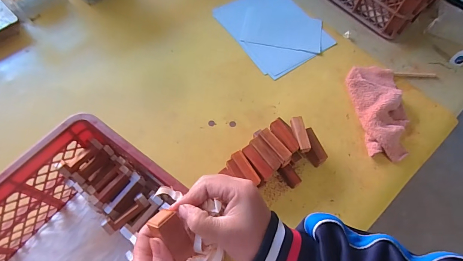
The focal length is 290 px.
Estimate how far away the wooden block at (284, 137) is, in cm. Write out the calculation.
Opposite edges: (272, 122), (298, 149)
True size: about 8.1 cm
Apparent size = sqrt((298 - 272)^2 + (149 - 122)^2) = 37 px
Distance from the camera = focal length * true size / apparent size = 290 * 8.1 / 37 = 63.5 cm
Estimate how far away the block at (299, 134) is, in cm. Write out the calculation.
Opposite edges: (294, 116), (306, 152)
True size: about 8.0 cm
Apparent size = sqrt((306 - 294)^2 + (152 - 116)^2) = 38 px
Distance from the camera = focal length * true size / apparent size = 290 * 8.0 / 38 = 61.1 cm
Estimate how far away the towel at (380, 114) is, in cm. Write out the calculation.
Opposite edges: (367, 66), (397, 161)
True size: about 24.3 cm
Apparent size = sqrt((397 - 367)^2 + (161 - 66)^2) = 100 px
Distance from the camera = focal length * true size / apparent size = 290 * 24.3 / 100 = 70.5 cm
